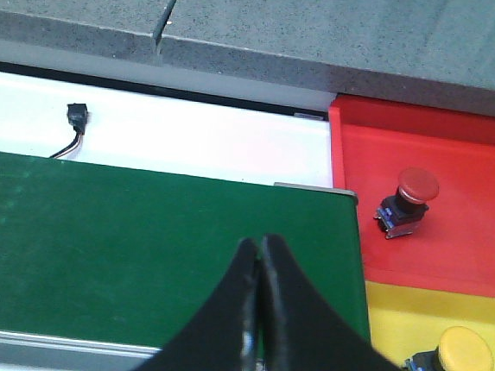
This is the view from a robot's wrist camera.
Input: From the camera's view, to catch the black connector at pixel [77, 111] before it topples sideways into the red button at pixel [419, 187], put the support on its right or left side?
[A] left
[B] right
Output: [B] right
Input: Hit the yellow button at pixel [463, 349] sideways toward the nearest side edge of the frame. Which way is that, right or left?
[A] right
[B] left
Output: [A] right
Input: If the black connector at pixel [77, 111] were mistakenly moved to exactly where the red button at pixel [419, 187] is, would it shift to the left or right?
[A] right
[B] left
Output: [A] right
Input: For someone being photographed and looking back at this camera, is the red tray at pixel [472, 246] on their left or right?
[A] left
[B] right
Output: [A] left
